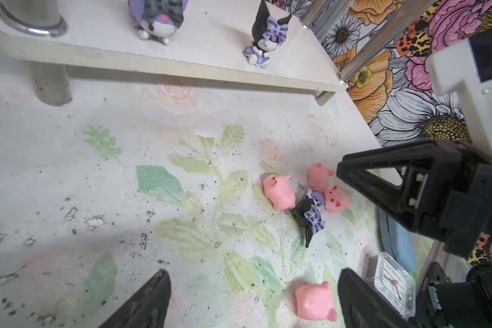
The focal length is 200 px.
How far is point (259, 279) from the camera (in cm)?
20.1
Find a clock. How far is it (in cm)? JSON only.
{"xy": [389, 279], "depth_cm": 28.1}
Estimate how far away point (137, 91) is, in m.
0.220
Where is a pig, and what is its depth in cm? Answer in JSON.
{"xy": [313, 296], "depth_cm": 19.7}
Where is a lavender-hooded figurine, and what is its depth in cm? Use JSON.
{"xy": [270, 28], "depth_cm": 21.7}
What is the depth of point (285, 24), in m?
0.225
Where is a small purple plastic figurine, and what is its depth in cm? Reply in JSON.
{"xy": [158, 15], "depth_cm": 14.9}
